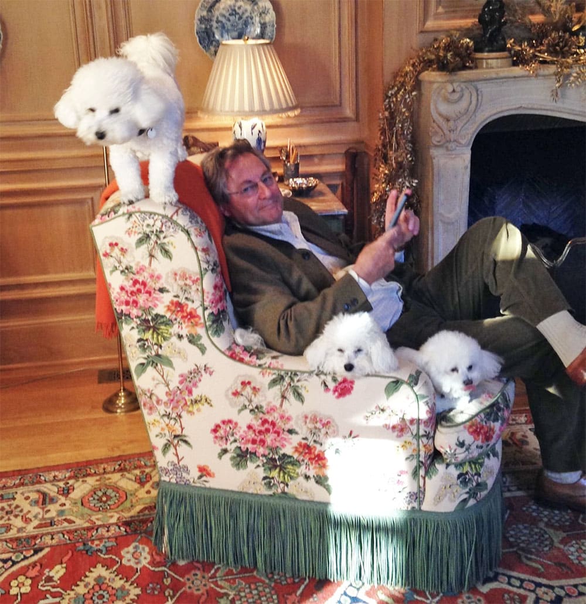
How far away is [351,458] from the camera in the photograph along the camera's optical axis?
1719mm

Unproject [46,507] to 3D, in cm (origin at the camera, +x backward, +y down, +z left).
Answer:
(-222, 61, 73)

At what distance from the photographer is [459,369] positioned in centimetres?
172

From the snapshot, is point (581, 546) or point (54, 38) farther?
point (54, 38)

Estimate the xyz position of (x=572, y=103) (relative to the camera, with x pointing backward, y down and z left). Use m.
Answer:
(-2.82, -0.74, -1.04)

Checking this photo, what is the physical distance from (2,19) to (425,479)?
2209 mm

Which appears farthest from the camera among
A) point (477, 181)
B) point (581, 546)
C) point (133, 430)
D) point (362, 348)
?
point (477, 181)

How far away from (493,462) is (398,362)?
347 millimetres

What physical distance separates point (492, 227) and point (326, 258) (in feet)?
1.51

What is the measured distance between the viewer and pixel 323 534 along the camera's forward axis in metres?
1.82

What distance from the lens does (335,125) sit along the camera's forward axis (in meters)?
3.10

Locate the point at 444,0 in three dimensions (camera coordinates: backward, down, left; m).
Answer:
(-2.83, -1.13, -0.57)

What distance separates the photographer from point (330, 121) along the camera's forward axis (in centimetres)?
309

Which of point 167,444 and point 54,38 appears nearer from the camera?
point 167,444

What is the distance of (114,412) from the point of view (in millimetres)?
2734

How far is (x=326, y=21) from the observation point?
9.70 feet

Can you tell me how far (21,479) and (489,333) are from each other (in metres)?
1.50

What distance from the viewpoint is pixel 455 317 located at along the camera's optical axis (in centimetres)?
216

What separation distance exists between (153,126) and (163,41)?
274mm

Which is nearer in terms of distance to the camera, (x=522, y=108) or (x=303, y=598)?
(x=303, y=598)

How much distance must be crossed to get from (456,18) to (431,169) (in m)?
0.58

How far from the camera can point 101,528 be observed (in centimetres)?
211

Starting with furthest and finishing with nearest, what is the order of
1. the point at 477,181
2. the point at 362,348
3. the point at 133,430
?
1. the point at 477,181
2. the point at 133,430
3. the point at 362,348
